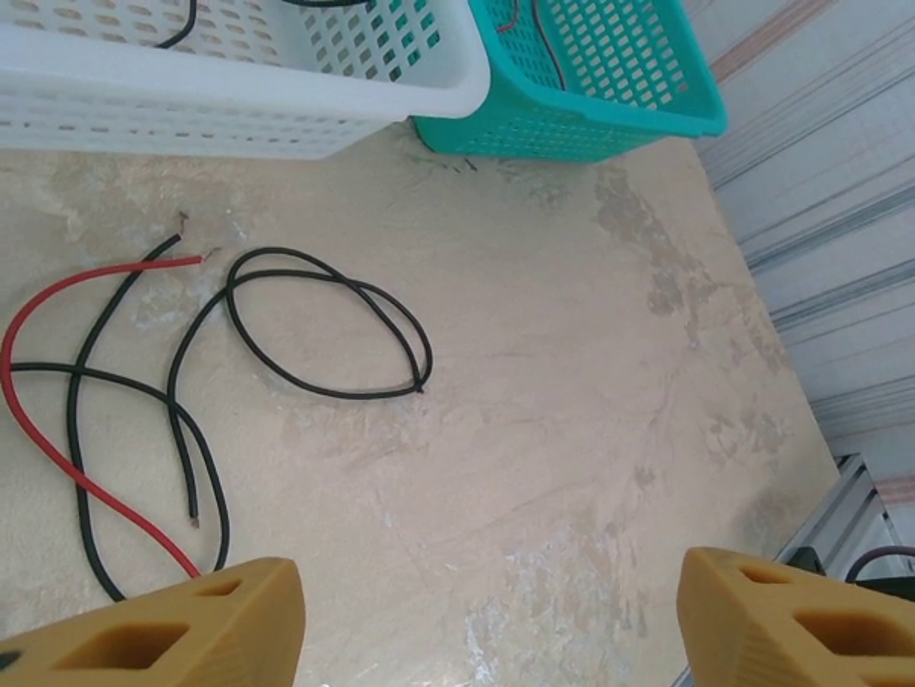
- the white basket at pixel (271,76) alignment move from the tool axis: left: 0.074 m / up: 0.071 m
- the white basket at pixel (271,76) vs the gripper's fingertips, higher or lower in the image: higher
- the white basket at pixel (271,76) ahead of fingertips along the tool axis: 0.157 m
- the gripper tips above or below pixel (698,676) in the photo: above
